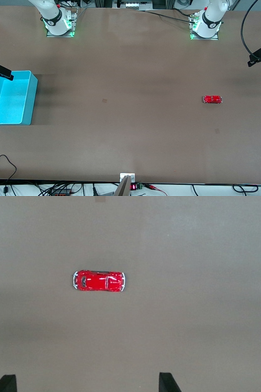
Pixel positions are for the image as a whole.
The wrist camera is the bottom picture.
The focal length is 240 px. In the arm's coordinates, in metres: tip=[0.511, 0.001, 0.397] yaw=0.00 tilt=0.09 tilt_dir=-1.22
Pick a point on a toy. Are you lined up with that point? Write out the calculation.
Toy: pixel (99, 281)
Going straight down, the gripper lands at: (94, 285)
Offset right in the image ≈ 0.010 m
Offset up in the image ≈ 0.010 m
Image right, in the arm's axes = (cos(yaw), sin(yaw)) = (cos(0.00), sin(0.00)) = (1.000, 0.000)
Image up, in the arm's axes = (-sin(yaw), cos(yaw)) = (0.000, 1.000)
Move = offset right × image right + offset up × image up = 0.010 × (1.000, 0.000) + 0.010 × (0.000, 1.000) = (0.010, 0.010) m
Goal = tip + move = (0.511, 0.001) + (0.010, 0.010) = (0.521, 0.011) m
Length of the move = √(0.010² + 0.010²) = 0.014 m
Lined up (within 0.02 m)? 0.014 < 0.02, so yes
